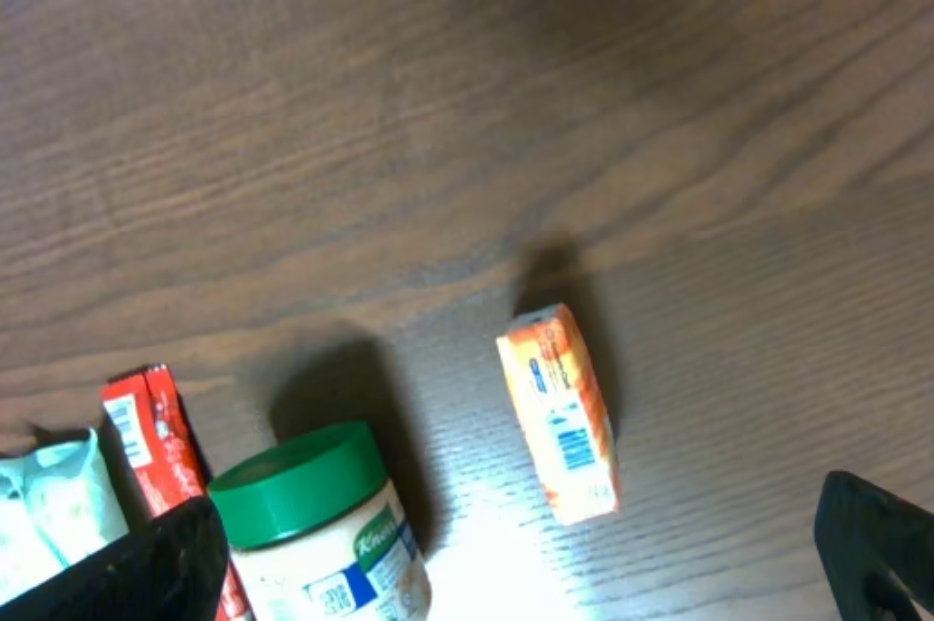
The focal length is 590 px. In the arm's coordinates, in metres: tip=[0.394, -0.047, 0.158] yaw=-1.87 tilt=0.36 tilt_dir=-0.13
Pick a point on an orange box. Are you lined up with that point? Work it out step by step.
Orange box: pixel (553, 387)
Where the gripper would land: (527, 396)
Error right in the picture ~ 0.009 m
Error up in the picture ~ 0.004 m
Picture right, in the arm's axes = (cos(yaw), sin(yaw)) = (cos(-1.87), sin(-1.87)) = (-0.295, -0.956)
Picture up, in the arm's axes = (-sin(yaw), cos(yaw)) = (0.956, -0.295)
Move = error right * picture right + error up * picture up = 0.009 * (-0.295, -0.956) + 0.004 * (0.956, -0.295) = (0.001, -0.010) m
Target = tip + move = (0.394, -0.047) + (0.001, -0.010) = (0.395, -0.057) m
Distance to move = sqrt(0.001**2 + (-0.010)**2) = 0.010 m
Lined up (within 0.02 m)? 0.010 < 0.02, so yes
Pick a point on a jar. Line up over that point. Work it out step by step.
Jar: pixel (324, 551)
Where the gripper would land: (527, 396)
Error right in the picture ~ -0.072 m
Error up in the picture ~ -0.056 m
Picture right, in the arm's axes = (cos(yaw), sin(yaw)) = (cos(-1.87), sin(-1.87)) = (-0.295, -0.956)
Picture up, in the arm's axes = (-sin(yaw), cos(yaw)) = (0.956, -0.295)
Move = error right * picture right + error up * picture up = -0.072 * (-0.295, -0.956) + (-0.056) * (0.956, -0.295) = (-0.032, 0.085) m
Target = tip + move = (0.394, -0.047) + (-0.032, 0.085) = (0.362, 0.038) m
Distance to move = sqrt((-0.032)**2 + 0.085**2) = 0.091 m
Lined up before the move (within 0.02 m)? 0.091 >= 0.02, so no
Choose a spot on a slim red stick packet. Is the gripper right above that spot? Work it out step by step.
Slim red stick packet: pixel (140, 396)
Where the gripper would land: (527, 396)
Error right in the picture ~ -0.180 m
Error up in the picture ~ -0.013 m
Picture right, in the arm's axes = (cos(yaw), sin(yaw)) = (cos(-1.87), sin(-1.87)) = (-0.295, -0.956)
Picture up, in the arm's axes = (-sin(yaw), cos(yaw)) = (0.956, -0.295)
Move = error right * picture right + error up * picture up = -0.180 * (-0.295, -0.956) + (-0.013) * (0.956, -0.295) = (0.041, 0.176) m
Target = tip + move = (0.394, -0.047) + (0.041, 0.176) = (0.435, 0.129) m
Distance to move = sqrt(0.041**2 + 0.176**2) = 0.181 m
Lined up (within 0.02 m)? 0.181 >= 0.02, so no
